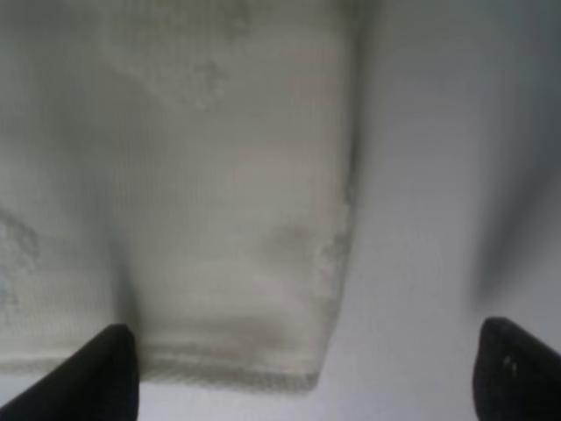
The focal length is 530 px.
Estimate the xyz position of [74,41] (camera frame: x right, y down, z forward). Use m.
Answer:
(-0.043, -0.035, 0.112)

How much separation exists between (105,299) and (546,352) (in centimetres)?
10.1

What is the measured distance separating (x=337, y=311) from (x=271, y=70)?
0.210ft

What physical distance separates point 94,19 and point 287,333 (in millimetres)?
88

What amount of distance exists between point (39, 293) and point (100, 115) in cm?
5.0

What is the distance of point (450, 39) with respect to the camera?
0.11 metres

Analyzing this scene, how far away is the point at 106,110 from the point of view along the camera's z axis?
0.386 feet

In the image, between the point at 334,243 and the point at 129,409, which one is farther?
the point at 334,243

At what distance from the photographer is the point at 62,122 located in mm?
119

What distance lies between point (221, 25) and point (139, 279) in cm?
6.5

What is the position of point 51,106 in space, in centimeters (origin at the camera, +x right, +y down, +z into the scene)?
(-5.0, -2.2, 11.7)

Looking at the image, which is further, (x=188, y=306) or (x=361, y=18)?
(x=188, y=306)

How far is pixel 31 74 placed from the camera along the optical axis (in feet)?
0.38

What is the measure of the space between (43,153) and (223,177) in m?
0.04

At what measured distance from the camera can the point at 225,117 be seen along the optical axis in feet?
0.39

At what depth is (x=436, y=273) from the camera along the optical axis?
0.442ft

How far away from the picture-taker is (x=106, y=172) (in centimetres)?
12.4

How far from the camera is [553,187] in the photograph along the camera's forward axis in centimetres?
12.6

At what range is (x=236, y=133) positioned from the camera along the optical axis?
120mm

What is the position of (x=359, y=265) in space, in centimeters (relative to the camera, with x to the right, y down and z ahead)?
(2.0, 1.5, 13.5)

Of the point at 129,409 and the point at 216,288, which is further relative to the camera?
the point at 216,288
